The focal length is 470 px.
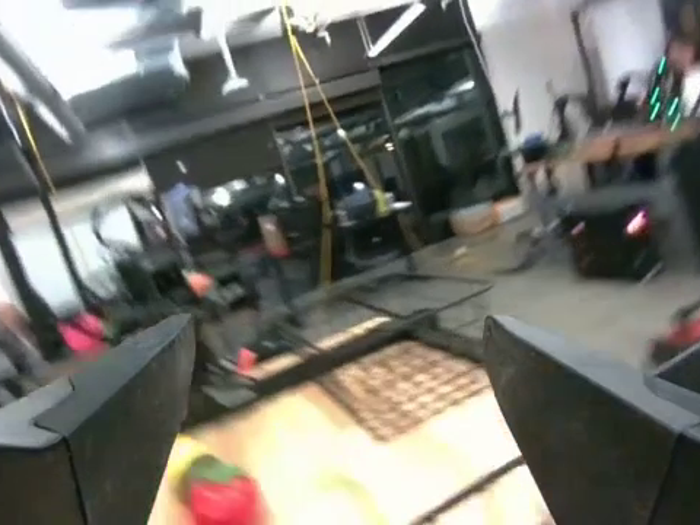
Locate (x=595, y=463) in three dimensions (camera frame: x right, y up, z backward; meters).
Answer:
(0.038, -0.031, -0.077)

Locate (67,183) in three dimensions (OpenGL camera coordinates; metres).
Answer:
(-2.417, 0.681, -3.843)

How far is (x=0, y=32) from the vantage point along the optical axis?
2.30 m

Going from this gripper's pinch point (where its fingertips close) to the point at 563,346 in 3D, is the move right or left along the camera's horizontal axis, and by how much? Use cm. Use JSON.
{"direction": "right", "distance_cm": 3.9}

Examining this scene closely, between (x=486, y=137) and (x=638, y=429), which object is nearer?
(x=638, y=429)

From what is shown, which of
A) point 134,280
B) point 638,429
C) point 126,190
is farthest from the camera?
point 126,190

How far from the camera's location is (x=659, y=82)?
3.45 meters

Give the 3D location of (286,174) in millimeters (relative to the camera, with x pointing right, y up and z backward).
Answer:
(-614, 841, -4503)

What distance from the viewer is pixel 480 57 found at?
494.2 cm

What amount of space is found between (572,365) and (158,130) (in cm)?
454.7

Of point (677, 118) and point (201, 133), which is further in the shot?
point (201, 133)

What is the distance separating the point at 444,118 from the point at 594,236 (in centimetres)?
231.9

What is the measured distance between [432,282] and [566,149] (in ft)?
4.89

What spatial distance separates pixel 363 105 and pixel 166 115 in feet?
6.30

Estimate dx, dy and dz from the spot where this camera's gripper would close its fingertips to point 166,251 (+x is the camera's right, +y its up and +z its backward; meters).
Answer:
(-0.233, 0.032, -0.477)

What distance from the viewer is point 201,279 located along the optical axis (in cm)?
60.2

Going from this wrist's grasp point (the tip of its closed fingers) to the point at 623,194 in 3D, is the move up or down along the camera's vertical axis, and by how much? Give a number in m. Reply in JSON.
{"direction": "up", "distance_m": 0.443}

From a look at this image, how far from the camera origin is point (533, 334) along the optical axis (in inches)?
3.74

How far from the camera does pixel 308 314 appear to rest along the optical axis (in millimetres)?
4421

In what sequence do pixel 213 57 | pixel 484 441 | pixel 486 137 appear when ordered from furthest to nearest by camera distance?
pixel 486 137 → pixel 213 57 → pixel 484 441

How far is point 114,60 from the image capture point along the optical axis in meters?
3.44

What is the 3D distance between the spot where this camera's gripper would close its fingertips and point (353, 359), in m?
0.71

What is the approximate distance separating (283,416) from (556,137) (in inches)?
162.01

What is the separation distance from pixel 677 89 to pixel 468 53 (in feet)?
7.45

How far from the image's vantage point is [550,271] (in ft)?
12.50

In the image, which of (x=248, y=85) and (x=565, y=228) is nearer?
(x=565, y=228)

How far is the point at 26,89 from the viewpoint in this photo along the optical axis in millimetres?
2779
